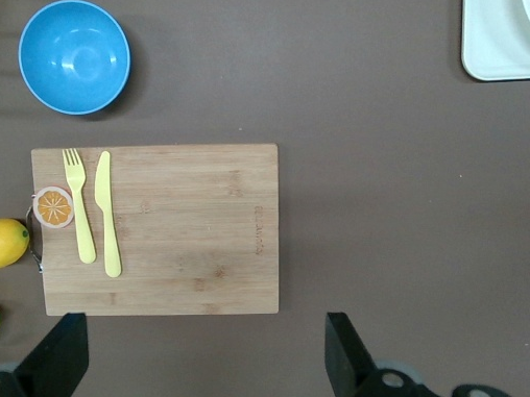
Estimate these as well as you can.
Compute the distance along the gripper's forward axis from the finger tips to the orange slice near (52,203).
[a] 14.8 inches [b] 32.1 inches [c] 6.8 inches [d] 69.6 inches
a

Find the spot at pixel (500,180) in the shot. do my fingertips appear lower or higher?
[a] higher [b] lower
b

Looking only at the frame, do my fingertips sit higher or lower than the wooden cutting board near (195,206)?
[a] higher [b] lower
b

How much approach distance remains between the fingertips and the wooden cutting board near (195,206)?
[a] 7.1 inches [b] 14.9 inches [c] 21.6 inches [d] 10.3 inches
b

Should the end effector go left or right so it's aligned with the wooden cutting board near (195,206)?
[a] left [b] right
a

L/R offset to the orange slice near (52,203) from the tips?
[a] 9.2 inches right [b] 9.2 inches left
b

